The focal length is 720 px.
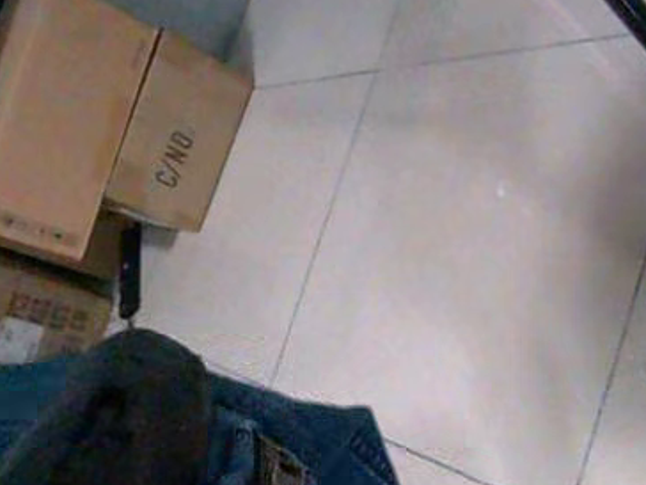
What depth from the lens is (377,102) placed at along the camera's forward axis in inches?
47.51

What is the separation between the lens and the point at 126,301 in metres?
1.73

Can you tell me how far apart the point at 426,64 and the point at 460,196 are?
26.8cm

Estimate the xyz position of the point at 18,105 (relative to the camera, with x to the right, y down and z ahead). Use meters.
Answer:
(-0.556, -0.248, 1.366)

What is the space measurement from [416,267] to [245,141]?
667 mm

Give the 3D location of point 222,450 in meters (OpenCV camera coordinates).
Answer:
(-0.014, 0.029, 0.099)

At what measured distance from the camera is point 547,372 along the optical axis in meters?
0.78

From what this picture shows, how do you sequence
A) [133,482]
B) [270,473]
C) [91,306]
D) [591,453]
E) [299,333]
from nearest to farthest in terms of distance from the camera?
[133,482] < [270,473] < [591,453] < [299,333] < [91,306]

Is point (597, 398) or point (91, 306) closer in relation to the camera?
point (597, 398)

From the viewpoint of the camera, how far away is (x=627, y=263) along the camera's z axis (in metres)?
0.75

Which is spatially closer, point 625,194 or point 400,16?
point 625,194

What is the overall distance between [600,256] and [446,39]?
48.8 cm

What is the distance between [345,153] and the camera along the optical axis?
123.5 centimetres

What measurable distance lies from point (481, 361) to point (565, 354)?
0.381ft

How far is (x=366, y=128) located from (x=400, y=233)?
0.24m

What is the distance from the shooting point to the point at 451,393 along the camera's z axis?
876 mm

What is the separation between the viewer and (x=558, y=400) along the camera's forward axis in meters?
0.76

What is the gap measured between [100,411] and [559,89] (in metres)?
0.92

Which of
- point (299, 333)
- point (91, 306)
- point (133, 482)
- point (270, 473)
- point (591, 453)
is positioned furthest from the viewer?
point (91, 306)

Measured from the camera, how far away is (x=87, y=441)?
7.2cm

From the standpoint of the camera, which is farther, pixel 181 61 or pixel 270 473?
pixel 181 61

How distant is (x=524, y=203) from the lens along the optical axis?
890mm

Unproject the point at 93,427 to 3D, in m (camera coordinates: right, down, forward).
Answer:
(-0.023, 0.019, 0.073)
